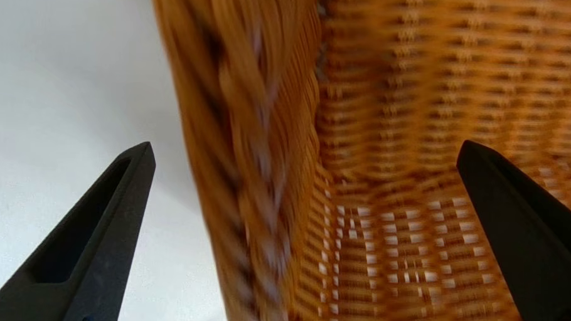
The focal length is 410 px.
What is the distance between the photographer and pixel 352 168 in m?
0.184

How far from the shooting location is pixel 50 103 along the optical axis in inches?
6.09

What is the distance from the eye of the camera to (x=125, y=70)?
15.3 centimetres

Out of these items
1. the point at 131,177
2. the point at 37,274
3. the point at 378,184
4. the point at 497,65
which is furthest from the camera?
the point at 378,184

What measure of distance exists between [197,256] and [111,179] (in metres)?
0.127

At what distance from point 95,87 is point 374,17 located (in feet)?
0.352

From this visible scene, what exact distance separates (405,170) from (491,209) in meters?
0.086

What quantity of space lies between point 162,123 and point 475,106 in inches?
5.27

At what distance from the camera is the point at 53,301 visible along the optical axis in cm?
6.8

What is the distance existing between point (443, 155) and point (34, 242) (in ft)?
0.655

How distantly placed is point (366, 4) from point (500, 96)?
0.077m

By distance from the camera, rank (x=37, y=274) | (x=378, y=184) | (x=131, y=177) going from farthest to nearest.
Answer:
(x=378, y=184), (x=131, y=177), (x=37, y=274)

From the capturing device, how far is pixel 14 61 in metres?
0.144

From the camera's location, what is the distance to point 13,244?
19.1 centimetres

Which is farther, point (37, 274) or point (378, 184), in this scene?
point (378, 184)

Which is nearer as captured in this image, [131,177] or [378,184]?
[131,177]

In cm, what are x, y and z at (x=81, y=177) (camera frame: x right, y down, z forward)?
(-9.0, 0.8, 17.6)

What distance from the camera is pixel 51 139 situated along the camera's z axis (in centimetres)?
16.3

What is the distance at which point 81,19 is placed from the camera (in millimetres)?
139

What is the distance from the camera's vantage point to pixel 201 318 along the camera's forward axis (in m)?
0.249

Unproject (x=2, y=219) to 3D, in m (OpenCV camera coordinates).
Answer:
(-0.130, 0.027, 0.182)

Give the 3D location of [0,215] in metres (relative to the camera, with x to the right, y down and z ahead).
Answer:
(-0.129, 0.025, 0.181)

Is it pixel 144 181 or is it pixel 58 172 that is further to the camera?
pixel 58 172
